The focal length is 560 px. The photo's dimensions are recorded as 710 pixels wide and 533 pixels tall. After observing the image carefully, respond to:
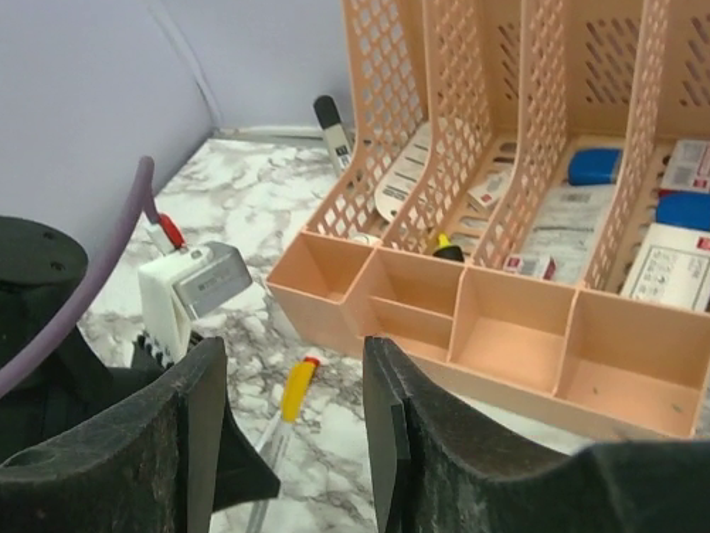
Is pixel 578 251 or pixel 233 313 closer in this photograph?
pixel 578 251

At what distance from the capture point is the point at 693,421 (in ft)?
1.145

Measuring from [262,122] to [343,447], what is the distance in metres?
0.552

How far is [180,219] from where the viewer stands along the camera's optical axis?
0.738m

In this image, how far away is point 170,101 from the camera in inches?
32.21

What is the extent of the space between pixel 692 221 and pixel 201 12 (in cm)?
62.2

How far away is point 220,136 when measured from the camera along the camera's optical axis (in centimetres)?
87.8

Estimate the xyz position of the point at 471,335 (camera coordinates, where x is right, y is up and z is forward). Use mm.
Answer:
(93, -56, 457)

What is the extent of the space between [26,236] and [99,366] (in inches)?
2.91

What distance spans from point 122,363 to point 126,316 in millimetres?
70

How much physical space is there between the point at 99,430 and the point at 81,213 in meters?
0.736

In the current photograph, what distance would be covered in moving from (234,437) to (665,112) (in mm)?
482

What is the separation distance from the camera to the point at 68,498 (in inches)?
2.00

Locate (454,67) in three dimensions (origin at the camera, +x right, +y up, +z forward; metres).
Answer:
(0.090, 0.182, 0.519)

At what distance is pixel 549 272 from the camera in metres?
0.474

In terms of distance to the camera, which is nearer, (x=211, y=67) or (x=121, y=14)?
(x=121, y=14)

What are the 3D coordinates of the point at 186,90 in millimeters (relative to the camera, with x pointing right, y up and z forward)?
(-256, 267, 836)

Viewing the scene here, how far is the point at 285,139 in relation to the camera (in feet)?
2.596

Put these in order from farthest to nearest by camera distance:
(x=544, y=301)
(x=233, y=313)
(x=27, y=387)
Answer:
(x=233, y=313) → (x=544, y=301) → (x=27, y=387)

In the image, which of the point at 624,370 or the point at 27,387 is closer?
the point at 27,387

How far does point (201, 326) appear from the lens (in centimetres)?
59.3

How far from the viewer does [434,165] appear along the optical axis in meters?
0.524

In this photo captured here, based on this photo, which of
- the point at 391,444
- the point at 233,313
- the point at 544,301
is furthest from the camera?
the point at 233,313
